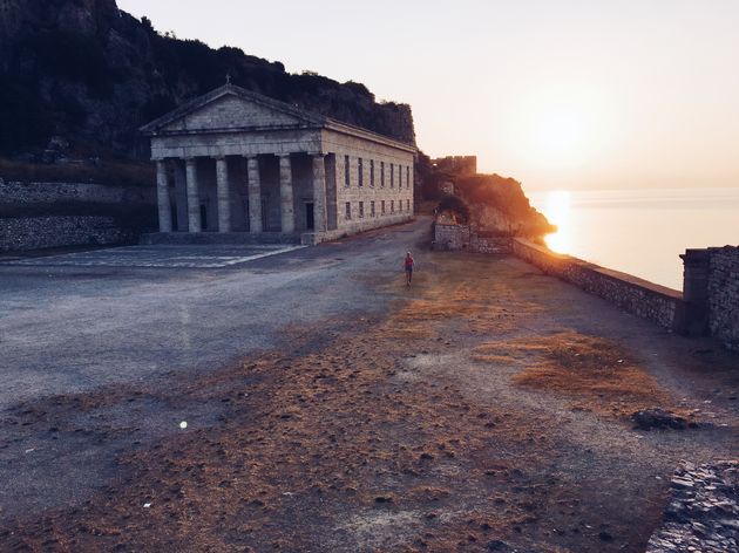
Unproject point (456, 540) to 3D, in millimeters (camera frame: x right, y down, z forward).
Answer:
(938, 2840, 5805)

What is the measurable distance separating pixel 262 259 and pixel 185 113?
60.9 feet

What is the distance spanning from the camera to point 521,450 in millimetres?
7742

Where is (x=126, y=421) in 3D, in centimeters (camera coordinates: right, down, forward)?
(-411, 245, 914)

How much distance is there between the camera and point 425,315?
664 inches

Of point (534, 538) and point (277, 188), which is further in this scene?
point (277, 188)

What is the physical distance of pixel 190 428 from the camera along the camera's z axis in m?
8.77

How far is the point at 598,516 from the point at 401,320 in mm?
10358

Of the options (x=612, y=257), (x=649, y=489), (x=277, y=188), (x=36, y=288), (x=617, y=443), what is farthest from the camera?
(x=612, y=257)

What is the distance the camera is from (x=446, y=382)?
419 inches

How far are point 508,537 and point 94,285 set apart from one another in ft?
75.5

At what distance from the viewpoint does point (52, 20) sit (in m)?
66.0

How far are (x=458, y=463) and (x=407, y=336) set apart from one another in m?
6.93

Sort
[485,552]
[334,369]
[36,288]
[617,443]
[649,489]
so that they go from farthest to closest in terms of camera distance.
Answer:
1. [36,288]
2. [334,369]
3. [617,443]
4. [649,489]
5. [485,552]

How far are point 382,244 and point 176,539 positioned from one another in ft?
114

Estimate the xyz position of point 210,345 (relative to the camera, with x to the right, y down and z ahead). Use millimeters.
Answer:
(-4081, 1762, 13883)

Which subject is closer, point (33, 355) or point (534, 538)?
point (534, 538)

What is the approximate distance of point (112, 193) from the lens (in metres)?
50.7

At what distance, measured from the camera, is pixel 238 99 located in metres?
42.9

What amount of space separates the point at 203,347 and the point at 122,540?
795 centimetres

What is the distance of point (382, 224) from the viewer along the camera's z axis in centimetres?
5797

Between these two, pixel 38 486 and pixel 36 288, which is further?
pixel 36 288

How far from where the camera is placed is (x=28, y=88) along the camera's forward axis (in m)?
62.2
